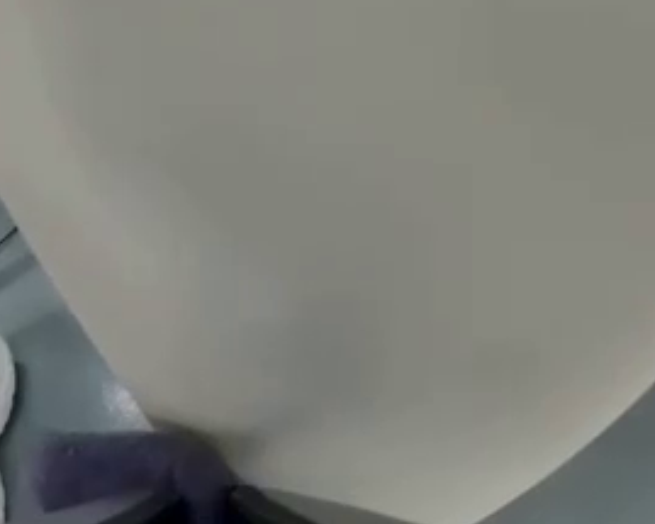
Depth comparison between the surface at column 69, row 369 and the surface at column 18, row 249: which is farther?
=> The surface at column 18, row 249
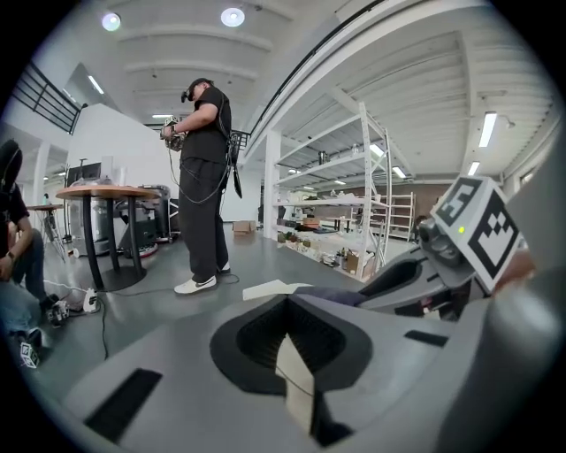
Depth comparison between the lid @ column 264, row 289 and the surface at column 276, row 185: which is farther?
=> The surface at column 276, row 185
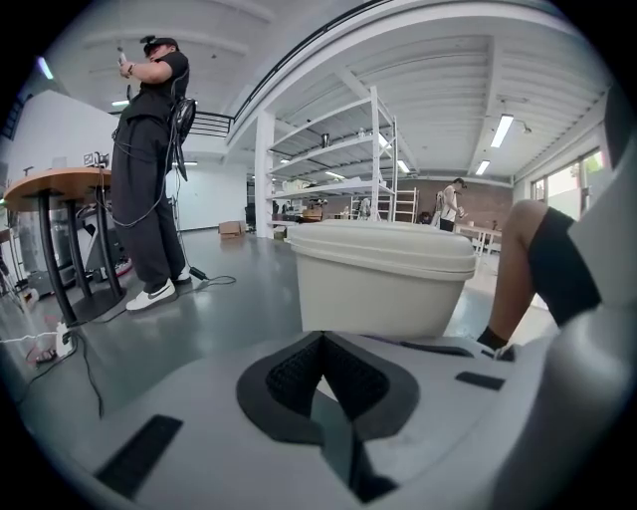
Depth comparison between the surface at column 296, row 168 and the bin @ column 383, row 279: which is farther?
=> The surface at column 296, row 168
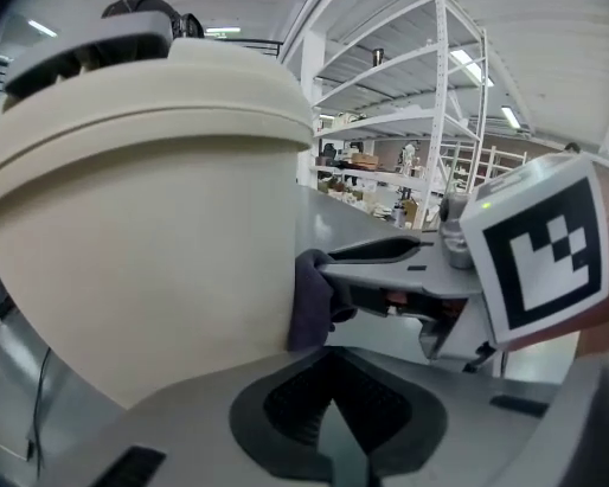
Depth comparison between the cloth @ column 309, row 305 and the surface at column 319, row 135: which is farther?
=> The surface at column 319, row 135
